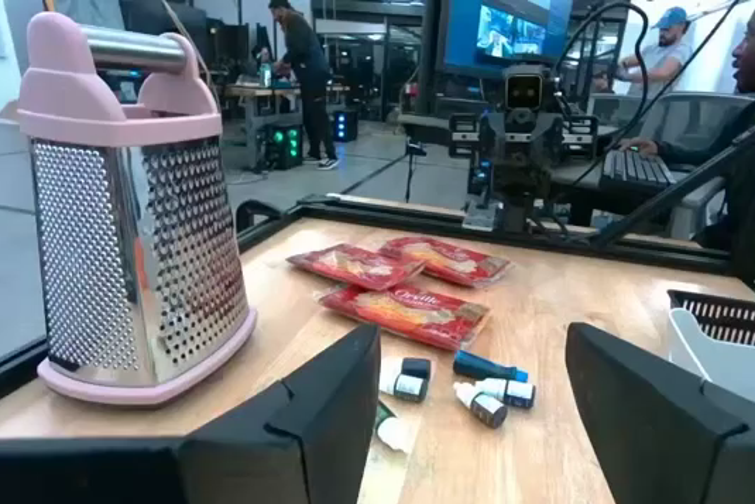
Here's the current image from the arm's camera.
<question>To line up the gripper with the perforated shiny metal grater, which way, right or left, should the gripper be moved in the camera's view?</question>
<answer>Left</answer>
<question>From the camera's view, the perforated shiny metal grater is on which side of the red snack packet at <428, 316>: right or left?</question>
<answer>Left</answer>
<question>If a cord tied at the lens exactly reached the perforated shiny metal grater, would it be too short for the red snack packet at <428, 316>?</question>
<answer>Yes</answer>
